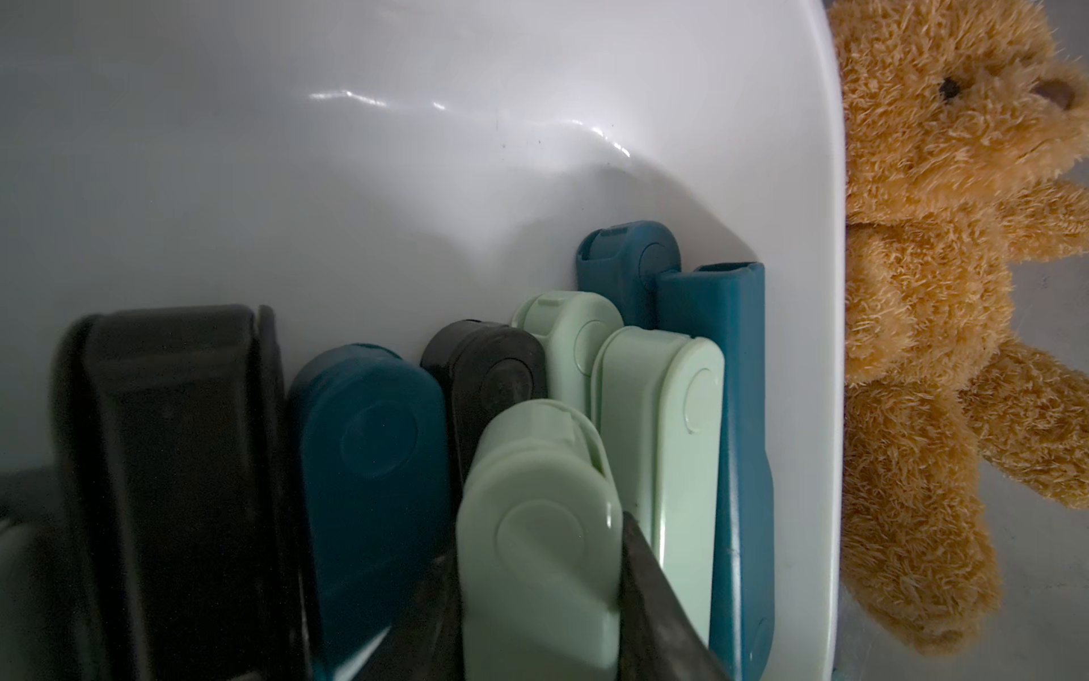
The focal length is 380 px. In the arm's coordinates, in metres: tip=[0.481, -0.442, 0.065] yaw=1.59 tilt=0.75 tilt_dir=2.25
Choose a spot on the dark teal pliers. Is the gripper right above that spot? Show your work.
Dark teal pliers: at (371, 436)
Where the gripper would land: (544, 541)
Gap right in the image ≈ -0.038 m
Gap up in the image ≈ 0.031 m
Image right, in the arm's axes = (cos(yaw), sin(yaw)) = (cos(1.59), sin(1.59)) = (-0.019, 1.000)
Image up, in the arm's axes = (-sin(yaw), cos(yaw)) = (-1.000, -0.019)
Move = gap right * image right + gap up * image up = -0.038 * (-0.019, 1.000) + 0.031 * (-1.000, -0.019) = (-0.030, -0.039) m
Goal = tip + move = (0.481, -0.442) + (-0.030, -0.039) = (0.451, -0.481) m
Length of the move = sqrt((-0.030)^2 + (-0.039)^2) = 0.049 m
Lined up (within 0.02 m)? 0.049 >= 0.02, so no
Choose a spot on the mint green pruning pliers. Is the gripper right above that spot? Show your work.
Mint green pruning pliers: at (539, 531)
Where the gripper would land: (544, 541)
Gap right in the image ≈ -0.016 m
Gap up in the image ≈ 0.016 m
Image right, in the arm's axes = (cos(yaw), sin(yaw)) = (cos(1.59), sin(1.59)) = (-0.019, 1.000)
Image up, in the arm's axes = (-sin(yaw), cos(yaw)) = (-1.000, -0.019)
Move = gap right * image right + gap up * image up = -0.016 * (-0.019, 1.000) + 0.016 * (-1.000, -0.019) = (-0.016, -0.016) m
Goal = tip + move = (0.481, -0.442) + (-0.016, -0.016) = (0.465, -0.458) m
Length of the move = sqrt((-0.016)^2 + (-0.016)^2) = 0.023 m
Lined up (within 0.02 m)? 0.023 >= 0.02, so no
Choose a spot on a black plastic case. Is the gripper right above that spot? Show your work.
Black plastic case: at (484, 372)
Where the gripper would land: (544, 541)
Gap right in the image ≈ -0.012 m
Gap up in the image ≈ 0.040 m
Image right, in the arm's axes = (cos(yaw), sin(yaw)) = (cos(1.59), sin(1.59)) = (-0.019, 1.000)
Image up, in the arm's axes = (-sin(yaw), cos(yaw)) = (-1.000, -0.019)
Move = gap right * image right + gap up * image up = -0.012 * (-0.019, 1.000) + 0.040 * (-1.000, -0.019) = (-0.040, -0.013) m
Goal = tip + move = (0.481, -0.442) + (-0.040, -0.013) = (0.441, -0.455) m
Length of the move = sqrt((-0.040)^2 + (-0.013)^2) = 0.042 m
Lined up (within 0.02 m)? 0.042 >= 0.02, so no
